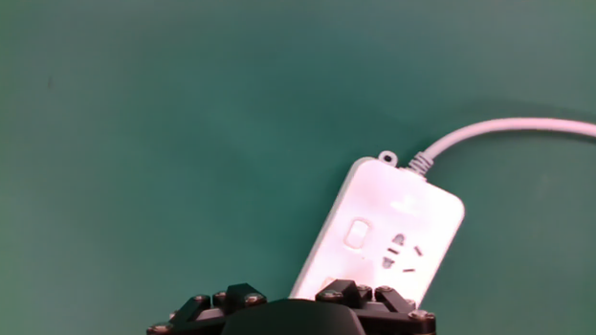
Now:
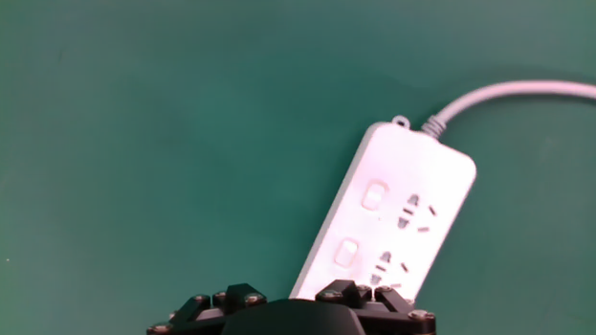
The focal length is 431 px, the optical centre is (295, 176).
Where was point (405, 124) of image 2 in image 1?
[392, 160]
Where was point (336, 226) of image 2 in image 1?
[318, 263]
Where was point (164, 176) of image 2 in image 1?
[148, 207]
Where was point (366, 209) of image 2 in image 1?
[350, 247]
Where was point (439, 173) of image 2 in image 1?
[425, 212]
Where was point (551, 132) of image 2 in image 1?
[545, 169]
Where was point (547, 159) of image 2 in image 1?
[541, 197]
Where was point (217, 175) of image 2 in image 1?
[201, 207]
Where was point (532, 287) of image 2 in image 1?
[523, 328]
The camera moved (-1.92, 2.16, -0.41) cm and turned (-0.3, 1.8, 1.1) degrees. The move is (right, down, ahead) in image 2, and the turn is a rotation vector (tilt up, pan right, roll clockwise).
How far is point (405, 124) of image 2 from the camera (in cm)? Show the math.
Same point in image 1: (392, 160)
Lens distortion: small
Without the rotation = (392, 160) rotated by (0.3, -1.8, -1.1) degrees = (378, 156)
Shift in y = 156 - 124 = 32 px
Pixels from centre = 156 - 176 = -20 px
Depth = (focal length * move down - pixels from centre * move ahead) / shift = (431 * 2.16 - (-20) * (-0.41)) / 32 = (930.96 - 8.2) / 32 = 922.76 / 32 = 28.8 cm
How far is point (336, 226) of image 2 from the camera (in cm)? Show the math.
Same point in image 1: (318, 263)
Lens distortion: small
Without the rotation = (318, 263) rotated by (0.3, -1.8, -1.1) degrees = (306, 260)
Shift in y = 260 - 226 = 34 px
Pixels from centre = 260 - 176 = 84 px
Depth = (focal length * move down - pixels from centre * move ahead) / shift = (431 * 2.16 - 84 * (-0.41)) / 34 = (930.96 - (-34.44)) / 34 = 965.4 / 34 = 28.4 cm
